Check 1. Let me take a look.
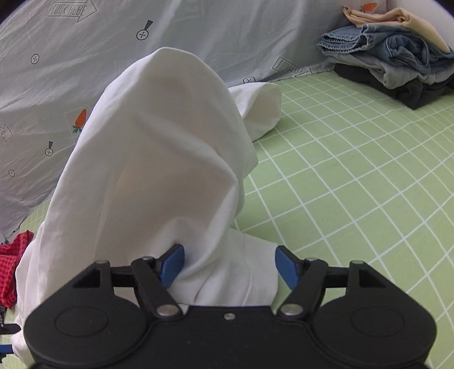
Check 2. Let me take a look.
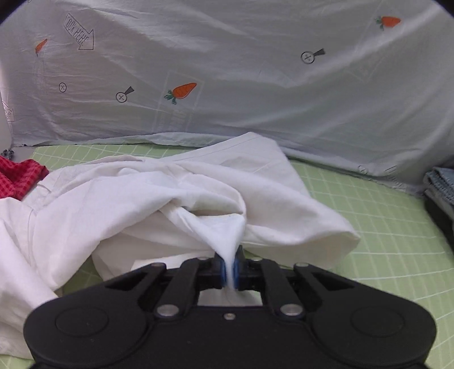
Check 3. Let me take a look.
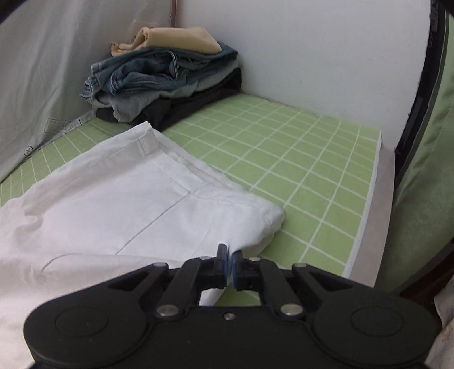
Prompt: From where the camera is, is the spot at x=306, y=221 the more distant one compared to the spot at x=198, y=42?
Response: No.

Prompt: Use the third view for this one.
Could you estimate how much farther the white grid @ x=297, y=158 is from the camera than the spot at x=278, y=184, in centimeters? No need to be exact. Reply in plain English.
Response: The range offset of the white grid @ x=297, y=158 beyond the spot at x=278, y=184 is 4 cm.

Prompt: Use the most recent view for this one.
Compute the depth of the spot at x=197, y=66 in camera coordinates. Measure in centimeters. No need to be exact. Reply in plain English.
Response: The spot at x=197, y=66 sits 39 cm from the camera.

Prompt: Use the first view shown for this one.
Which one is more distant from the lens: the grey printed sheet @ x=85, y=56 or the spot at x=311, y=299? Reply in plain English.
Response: Seen from the camera, of the grey printed sheet @ x=85, y=56 and the spot at x=311, y=299 the further one is the grey printed sheet @ x=85, y=56.

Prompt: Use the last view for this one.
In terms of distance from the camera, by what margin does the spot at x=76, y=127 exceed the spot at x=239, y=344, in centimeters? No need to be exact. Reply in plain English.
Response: The spot at x=76, y=127 is more remote from the camera than the spot at x=239, y=344 by 37 cm.

